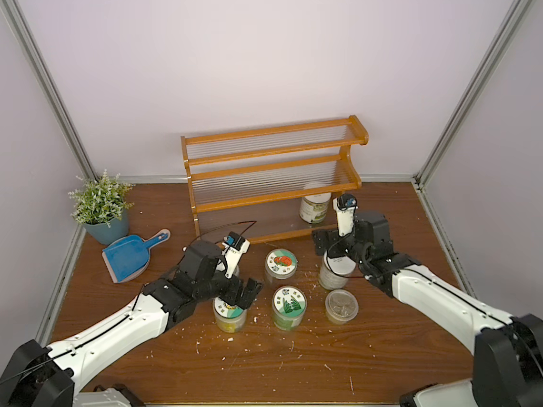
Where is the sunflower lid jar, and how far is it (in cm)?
(228, 319), 82.7 cm
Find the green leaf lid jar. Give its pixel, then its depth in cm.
(289, 303), 84.5 cm
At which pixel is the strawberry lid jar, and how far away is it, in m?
(280, 263), 0.916 m
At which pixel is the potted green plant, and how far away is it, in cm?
(101, 204), 97.2 cm
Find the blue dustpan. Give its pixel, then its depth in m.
(125, 257), 1.028 m
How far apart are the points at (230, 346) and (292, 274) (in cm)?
23.9
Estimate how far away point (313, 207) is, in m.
1.037
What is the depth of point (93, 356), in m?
0.463
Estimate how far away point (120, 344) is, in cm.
50.3
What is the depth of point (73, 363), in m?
0.444
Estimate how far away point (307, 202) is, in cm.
103.4
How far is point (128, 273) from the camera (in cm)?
98.1
